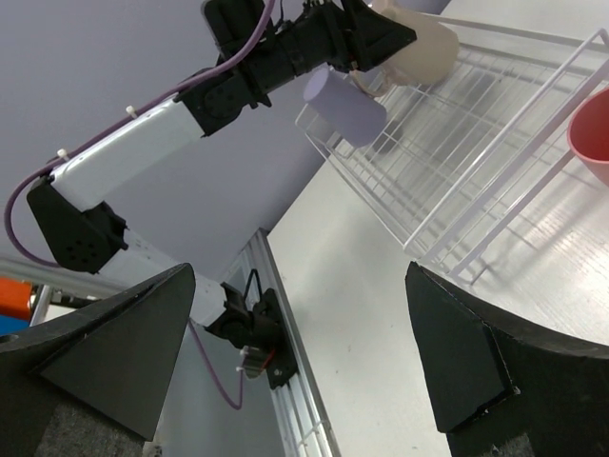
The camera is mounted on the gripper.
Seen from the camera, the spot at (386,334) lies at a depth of 20.7 in.
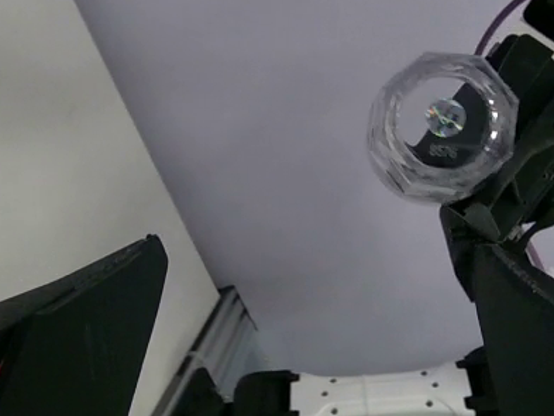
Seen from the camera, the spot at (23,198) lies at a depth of 22.1 in.
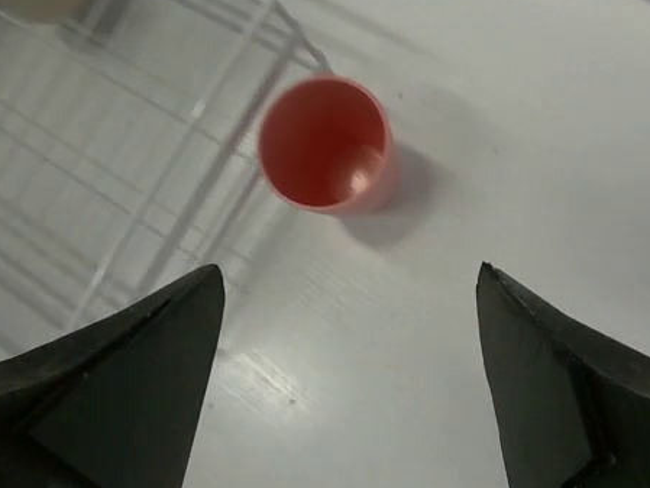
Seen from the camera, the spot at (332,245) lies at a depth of 16.8 in.
